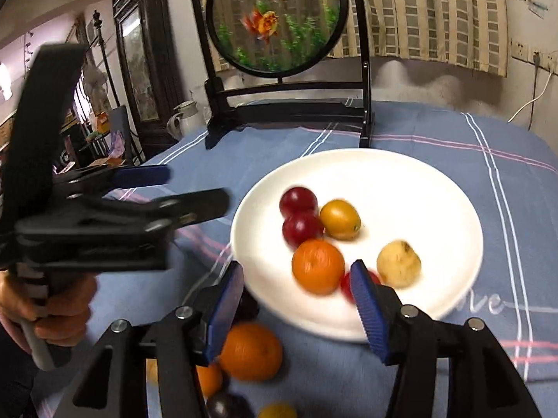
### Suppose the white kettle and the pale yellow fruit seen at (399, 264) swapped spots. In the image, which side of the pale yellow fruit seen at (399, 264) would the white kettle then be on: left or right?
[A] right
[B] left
[A] right

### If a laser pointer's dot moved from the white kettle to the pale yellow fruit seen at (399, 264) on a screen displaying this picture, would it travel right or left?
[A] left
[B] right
[B] right

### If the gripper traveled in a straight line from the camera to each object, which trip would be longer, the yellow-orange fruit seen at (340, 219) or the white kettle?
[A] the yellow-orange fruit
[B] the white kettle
[B] the white kettle

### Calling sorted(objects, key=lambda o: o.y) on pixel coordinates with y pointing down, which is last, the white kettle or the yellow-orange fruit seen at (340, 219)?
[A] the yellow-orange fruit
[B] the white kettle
[A] the yellow-orange fruit

